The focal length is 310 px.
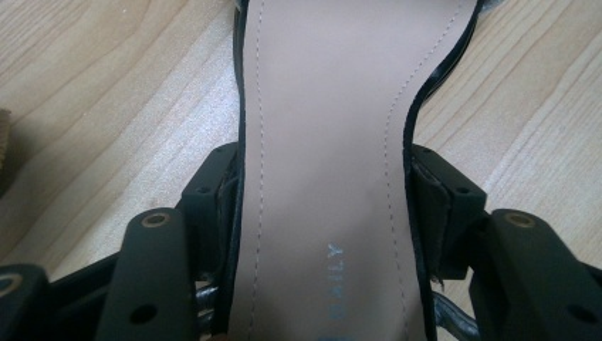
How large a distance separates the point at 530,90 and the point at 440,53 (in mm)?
53

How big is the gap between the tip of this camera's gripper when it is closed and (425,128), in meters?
0.05

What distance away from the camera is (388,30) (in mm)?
93

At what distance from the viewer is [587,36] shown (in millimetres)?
131

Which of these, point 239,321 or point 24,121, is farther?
point 24,121

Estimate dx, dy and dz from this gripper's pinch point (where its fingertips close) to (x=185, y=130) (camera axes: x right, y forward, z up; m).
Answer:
(-0.046, 0.003, 0.010)

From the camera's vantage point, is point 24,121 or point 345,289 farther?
point 24,121

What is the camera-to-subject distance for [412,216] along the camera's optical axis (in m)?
0.08

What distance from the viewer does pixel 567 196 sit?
126mm

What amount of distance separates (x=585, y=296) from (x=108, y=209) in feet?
0.42

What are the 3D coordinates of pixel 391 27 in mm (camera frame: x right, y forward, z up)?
(27, 93, 43)

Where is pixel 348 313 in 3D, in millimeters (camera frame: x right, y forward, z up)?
(11, 74, -34)

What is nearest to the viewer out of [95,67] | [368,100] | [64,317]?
[64,317]

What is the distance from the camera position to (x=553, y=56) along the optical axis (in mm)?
128

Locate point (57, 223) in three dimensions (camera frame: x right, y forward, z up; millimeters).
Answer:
(-83, 104, -18)

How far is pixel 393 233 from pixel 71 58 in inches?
4.81

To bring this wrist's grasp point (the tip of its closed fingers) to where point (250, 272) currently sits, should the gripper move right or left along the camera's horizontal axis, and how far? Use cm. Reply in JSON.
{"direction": "left", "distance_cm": 1.7}

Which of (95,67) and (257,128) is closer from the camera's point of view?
(257,128)

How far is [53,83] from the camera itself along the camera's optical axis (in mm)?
107

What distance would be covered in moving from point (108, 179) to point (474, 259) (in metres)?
0.12

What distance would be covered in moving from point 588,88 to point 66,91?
205 millimetres

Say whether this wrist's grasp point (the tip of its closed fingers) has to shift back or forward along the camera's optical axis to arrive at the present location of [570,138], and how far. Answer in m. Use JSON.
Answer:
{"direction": "forward", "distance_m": 0.019}

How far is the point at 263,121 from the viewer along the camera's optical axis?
88mm

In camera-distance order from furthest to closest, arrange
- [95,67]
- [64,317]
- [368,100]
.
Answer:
[95,67], [368,100], [64,317]

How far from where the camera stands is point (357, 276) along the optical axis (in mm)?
76

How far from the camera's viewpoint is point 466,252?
78 mm

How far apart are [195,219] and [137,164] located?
48mm
